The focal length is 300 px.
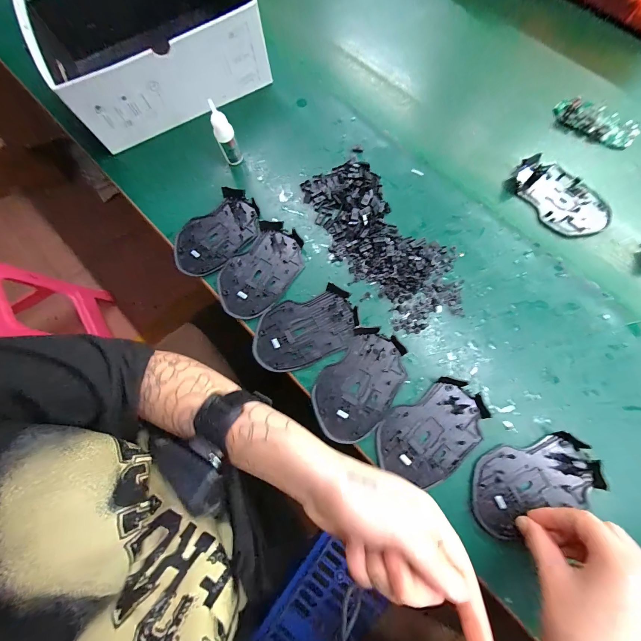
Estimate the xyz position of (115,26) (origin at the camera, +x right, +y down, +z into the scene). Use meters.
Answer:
(-0.276, -0.396, 0.398)

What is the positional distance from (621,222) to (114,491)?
22.51 inches

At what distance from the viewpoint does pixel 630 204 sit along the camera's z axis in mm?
352

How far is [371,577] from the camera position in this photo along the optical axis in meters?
0.195

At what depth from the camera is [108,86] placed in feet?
1.050

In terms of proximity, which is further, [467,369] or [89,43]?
[89,43]

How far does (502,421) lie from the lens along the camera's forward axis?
0.944ft

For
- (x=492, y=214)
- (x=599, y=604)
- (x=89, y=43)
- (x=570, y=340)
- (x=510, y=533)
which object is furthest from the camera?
(x=89, y=43)

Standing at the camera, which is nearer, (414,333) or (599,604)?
(599,604)

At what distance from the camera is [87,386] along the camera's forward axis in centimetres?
24.0

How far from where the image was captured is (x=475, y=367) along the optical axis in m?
0.301

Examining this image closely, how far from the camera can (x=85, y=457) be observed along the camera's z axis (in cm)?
21.0

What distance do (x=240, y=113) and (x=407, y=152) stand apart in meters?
0.232

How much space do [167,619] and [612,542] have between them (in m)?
0.311

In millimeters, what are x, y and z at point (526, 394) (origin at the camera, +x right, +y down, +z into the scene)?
(206, 74, 295)

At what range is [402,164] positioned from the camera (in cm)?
36.9

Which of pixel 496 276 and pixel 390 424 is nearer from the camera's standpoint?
pixel 390 424

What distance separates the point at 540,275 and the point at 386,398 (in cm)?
21.8

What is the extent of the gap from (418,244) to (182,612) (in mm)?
383

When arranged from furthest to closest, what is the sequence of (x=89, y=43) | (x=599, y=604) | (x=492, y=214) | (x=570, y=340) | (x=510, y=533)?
(x=89, y=43) > (x=492, y=214) > (x=570, y=340) > (x=510, y=533) > (x=599, y=604)

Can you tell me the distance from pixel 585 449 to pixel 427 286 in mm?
210

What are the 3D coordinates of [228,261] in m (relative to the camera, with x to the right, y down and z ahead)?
(-0.107, -0.068, 0.343)

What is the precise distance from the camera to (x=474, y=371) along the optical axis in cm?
30.0
